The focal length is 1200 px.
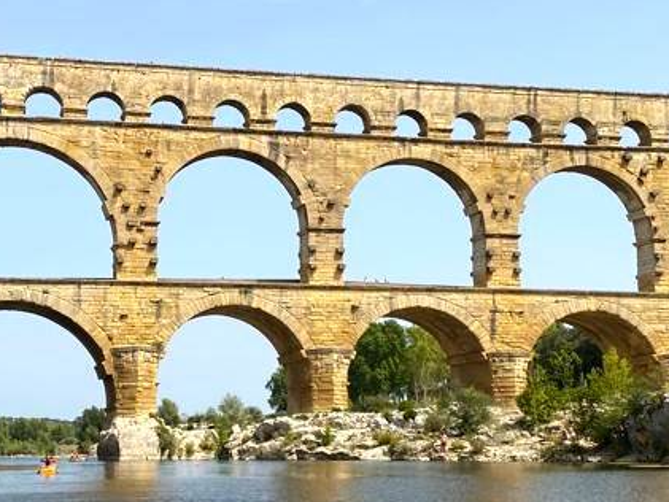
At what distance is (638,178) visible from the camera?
3808cm

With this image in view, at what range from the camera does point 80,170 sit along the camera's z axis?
33727 millimetres

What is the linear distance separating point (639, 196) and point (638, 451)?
9.60 meters

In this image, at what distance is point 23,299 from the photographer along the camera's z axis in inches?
1235

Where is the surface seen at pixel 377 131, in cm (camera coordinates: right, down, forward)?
(128, -362, 3631)

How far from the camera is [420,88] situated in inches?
1452

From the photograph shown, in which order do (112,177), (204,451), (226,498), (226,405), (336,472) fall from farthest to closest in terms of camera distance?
(226,405) > (204,451) > (112,177) > (336,472) > (226,498)

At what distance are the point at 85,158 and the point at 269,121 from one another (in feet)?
18.3

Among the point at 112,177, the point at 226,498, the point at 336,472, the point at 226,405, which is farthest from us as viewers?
the point at 226,405

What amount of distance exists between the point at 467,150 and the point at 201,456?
604 inches

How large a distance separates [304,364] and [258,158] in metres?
6.24

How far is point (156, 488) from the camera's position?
20152mm

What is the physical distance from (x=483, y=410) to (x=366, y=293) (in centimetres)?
488

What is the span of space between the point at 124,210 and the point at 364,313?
292 inches

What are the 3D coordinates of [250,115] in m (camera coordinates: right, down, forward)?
(-2.50, -4.02, 35.39)

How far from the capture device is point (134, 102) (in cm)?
3442

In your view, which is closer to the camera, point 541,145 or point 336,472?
point 336,472

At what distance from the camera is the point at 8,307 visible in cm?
3184

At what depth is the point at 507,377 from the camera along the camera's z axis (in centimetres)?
3545

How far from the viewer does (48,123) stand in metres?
33.3

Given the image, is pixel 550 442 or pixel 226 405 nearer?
pixel 550 442

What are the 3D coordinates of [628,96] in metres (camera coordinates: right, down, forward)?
(9.31, -4.91, 38.43)

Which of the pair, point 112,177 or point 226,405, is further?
point 226,405
